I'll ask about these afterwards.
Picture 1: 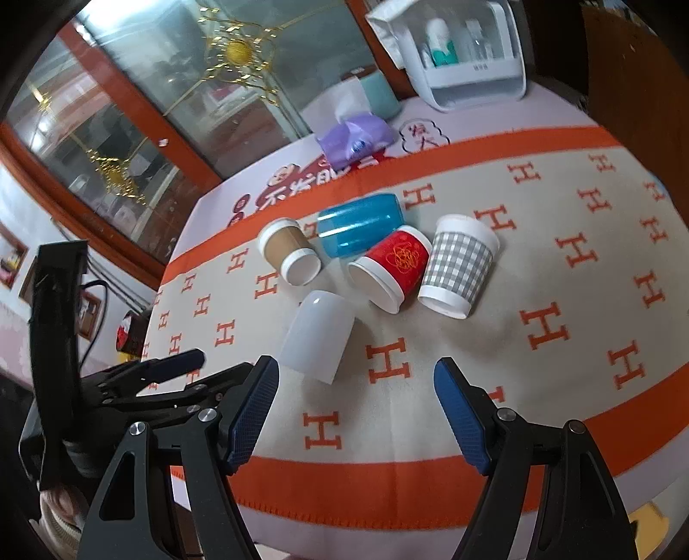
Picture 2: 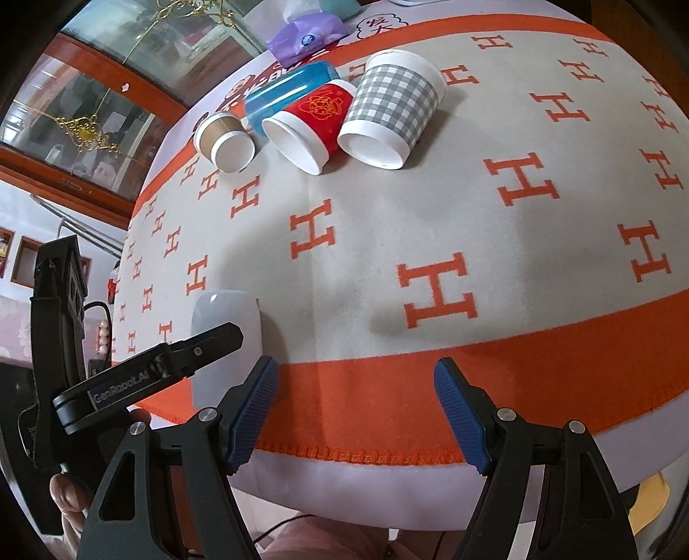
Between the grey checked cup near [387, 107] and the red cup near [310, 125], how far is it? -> ~6.7 cm.
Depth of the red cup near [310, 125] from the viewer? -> ~18.3 cm.
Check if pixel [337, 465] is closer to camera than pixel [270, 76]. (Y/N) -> Y.
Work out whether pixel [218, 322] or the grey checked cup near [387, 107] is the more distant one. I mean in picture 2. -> Pixel [218, 322].
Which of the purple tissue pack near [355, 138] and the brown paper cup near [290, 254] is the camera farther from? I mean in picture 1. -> The purple tissue pack.
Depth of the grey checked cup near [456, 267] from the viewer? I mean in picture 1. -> ~23.8 cm.
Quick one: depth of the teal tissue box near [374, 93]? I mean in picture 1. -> ~46.3 cm.
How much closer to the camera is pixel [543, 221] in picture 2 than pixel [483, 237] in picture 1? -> 8.9 cm.
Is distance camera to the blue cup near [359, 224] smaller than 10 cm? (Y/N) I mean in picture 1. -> N.
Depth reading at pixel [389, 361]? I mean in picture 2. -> ~17.8 cm.
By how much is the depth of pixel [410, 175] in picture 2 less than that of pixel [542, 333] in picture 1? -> 3.1 cm.
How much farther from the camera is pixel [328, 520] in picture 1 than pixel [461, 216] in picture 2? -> 4.5 cm.
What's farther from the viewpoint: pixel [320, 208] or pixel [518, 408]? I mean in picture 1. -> Pixel [320, 208].
